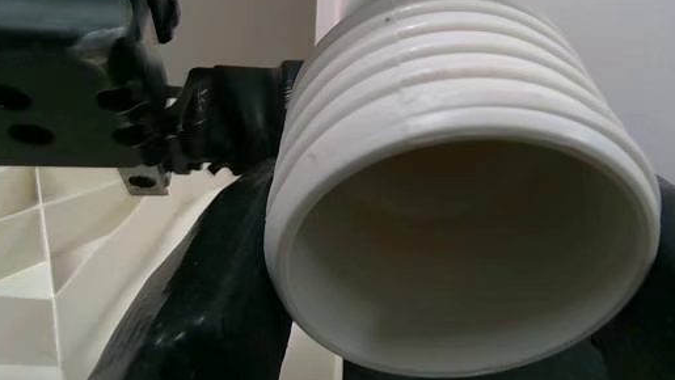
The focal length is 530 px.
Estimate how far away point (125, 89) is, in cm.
8.5
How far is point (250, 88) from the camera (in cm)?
12.4
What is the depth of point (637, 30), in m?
0.510
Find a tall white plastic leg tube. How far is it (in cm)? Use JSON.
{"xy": [486, 134], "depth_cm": 5.3}
